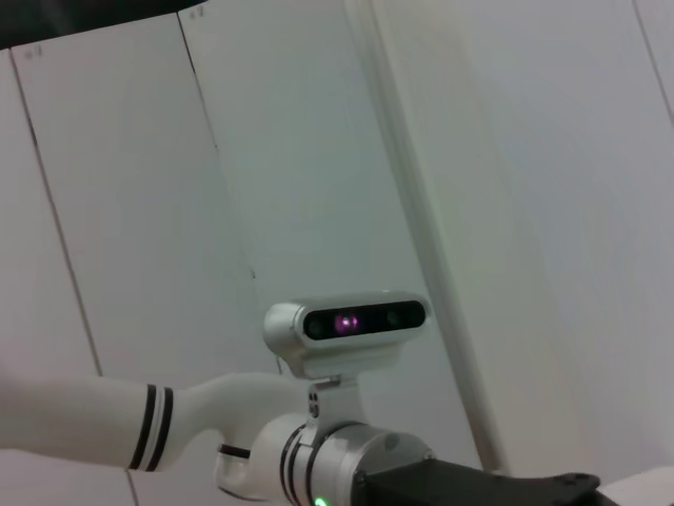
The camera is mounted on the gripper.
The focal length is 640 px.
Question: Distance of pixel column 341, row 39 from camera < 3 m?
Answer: Yes.

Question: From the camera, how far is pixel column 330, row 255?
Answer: About 1.30 m.

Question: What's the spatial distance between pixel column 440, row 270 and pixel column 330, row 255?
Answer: About 0.23 m.

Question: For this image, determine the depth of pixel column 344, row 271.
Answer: About 1.30 m.

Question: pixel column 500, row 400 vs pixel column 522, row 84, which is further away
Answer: Pixel column 500, row 400.

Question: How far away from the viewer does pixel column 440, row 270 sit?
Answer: About 1.29 m.

